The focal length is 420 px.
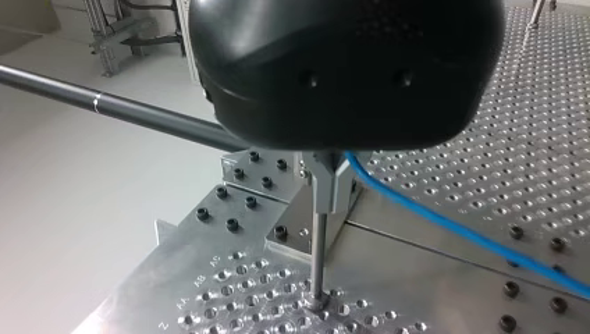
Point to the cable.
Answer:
(452,226)

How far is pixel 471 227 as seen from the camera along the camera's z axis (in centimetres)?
35.1

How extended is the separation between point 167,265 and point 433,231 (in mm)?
211

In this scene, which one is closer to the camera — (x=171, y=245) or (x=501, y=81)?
(x=171, y=245)

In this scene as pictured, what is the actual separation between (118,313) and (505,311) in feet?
0.86

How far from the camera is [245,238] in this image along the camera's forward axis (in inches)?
13.25

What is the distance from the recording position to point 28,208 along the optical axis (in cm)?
137.3

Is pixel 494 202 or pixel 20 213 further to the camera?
pixel 20 213

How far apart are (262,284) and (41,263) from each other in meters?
1.15

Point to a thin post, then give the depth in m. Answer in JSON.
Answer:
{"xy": [319, 256], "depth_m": 0.259}

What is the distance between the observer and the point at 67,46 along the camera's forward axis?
7.549 ft

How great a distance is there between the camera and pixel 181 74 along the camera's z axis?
2043mm

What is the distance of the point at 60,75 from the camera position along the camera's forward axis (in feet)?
6.72

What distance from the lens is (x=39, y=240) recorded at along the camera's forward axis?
127.1 cm

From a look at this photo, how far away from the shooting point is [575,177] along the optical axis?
404 millimetres

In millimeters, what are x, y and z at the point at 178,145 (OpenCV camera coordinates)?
(-465, -134, 1628)

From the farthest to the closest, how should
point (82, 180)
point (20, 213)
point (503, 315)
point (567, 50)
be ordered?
point (82, 180) > point (20, 213) > point (567, 50) > point (503, 315)

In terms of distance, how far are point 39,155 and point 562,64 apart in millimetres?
1674

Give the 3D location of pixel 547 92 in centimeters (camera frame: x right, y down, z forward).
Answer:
(30.9, -10.9, 52.9)
